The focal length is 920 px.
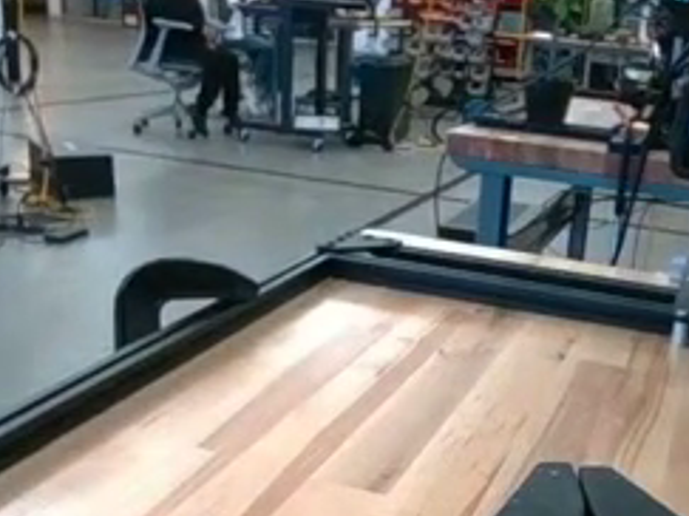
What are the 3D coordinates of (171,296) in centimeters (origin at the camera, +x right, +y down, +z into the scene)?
(-12.3, 3.0, 70.2)

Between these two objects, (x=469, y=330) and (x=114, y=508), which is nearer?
(x=114, y=508)

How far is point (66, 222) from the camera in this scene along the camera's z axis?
4106mm

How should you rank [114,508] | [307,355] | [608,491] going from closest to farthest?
[608,491]
[114,508]
[307,355]

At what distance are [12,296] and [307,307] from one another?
2967mm

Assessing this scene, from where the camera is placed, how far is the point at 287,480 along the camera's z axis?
486 mm

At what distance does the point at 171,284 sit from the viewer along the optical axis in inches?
27.64

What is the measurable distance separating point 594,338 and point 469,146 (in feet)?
4.332

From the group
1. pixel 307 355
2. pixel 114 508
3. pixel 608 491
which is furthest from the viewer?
pixel 307 355

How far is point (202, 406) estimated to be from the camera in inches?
22.55

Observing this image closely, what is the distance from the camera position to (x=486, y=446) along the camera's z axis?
1.716 ft

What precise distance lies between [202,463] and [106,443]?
0.059 metres

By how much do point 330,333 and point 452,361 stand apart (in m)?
0.101

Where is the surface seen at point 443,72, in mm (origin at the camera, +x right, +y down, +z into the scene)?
(502, -902, 4606)

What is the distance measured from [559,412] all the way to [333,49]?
4.452 m

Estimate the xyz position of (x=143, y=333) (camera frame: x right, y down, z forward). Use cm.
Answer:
(-14.2, 5.6, 69.5)

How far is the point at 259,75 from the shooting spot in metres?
4.996

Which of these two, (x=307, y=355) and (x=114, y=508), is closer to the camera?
(x=114, y=508)

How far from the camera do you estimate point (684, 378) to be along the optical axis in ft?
2.069

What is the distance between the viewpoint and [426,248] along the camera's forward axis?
897mm

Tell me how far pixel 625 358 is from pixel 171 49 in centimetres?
455.9

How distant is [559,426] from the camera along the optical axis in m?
0.549

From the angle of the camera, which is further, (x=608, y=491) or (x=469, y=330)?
(x=469, y=330)
